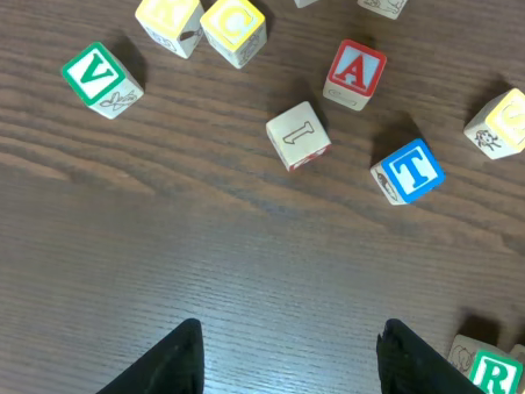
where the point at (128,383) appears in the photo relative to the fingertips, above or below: below
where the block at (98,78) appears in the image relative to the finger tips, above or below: above
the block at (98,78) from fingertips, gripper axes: left 5 in, then up 2 in, then forward 7 in
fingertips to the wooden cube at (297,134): 6 in
